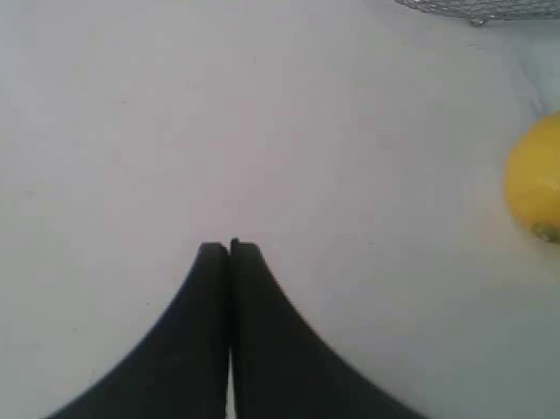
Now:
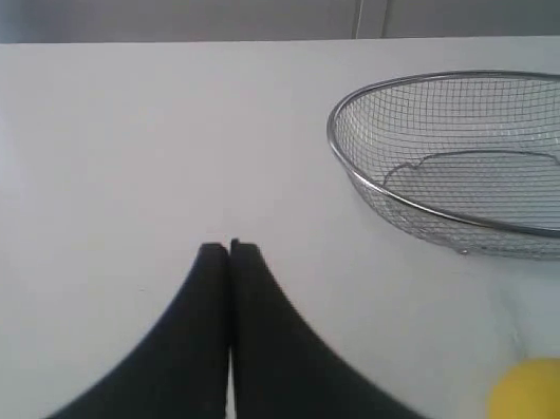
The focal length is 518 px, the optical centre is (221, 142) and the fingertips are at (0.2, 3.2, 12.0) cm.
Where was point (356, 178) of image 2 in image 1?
out of view
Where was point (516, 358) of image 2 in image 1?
[535, 119]
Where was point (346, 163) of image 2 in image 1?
out of view
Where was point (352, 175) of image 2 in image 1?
out of view
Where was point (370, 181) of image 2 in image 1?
out of view
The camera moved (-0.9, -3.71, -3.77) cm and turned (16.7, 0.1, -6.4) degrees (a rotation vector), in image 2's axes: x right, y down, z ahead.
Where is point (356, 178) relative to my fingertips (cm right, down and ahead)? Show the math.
Match in image 1: out of view, so can't triangulate
Depth ≈ 36.2 cm
Right of the camera = (x - centre x) · depth / focal length = (356 - 221) · 36.2 / 518 = 9.4 cm
Down from the camera = (y - centre y) · depth / focal length = (178 - 142) · 36.2 / 518 = 2.5 cm
From the fingertips = (right, down, depth) - fingertips = (9.4, 2.5, 36.2) - (0.2, 3.2, 12.0) = (9.2, -0.7, 24.2) cm
Between the fingers? no
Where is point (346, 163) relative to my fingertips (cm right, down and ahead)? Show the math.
Match in image 1: out of view, so can't triangulate
Depth ≈ 36.5 cm
Right of the camera = (x - centre x) · depth / focal length = (346 - 221) · 36.5 / 518 = 8.8 cm
Down from the camera = (y - centre y) · depth / focal length = (163 - 142) · 36.5 / 518 = 1.5 cm
From the fingertips = (right, down, depth) - fingertips = (8.8, 1.5, 36.5) - (0.2, 3.2, 12.0) = (8.6, -1.7, 24.5) cm
Between the fingers? no
